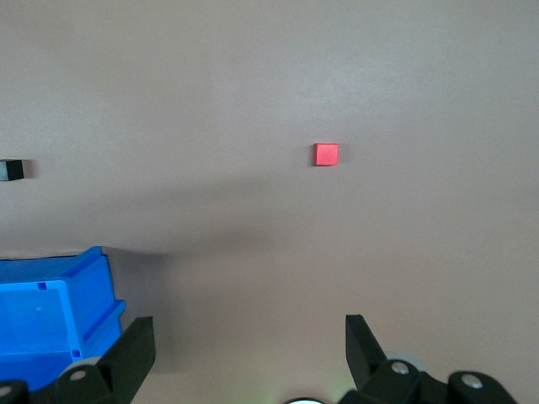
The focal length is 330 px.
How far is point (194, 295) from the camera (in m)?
0.63
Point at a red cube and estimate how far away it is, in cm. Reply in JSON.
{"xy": [326, 151], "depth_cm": 53.8}
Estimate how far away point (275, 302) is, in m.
0.63
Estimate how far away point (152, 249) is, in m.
0.62
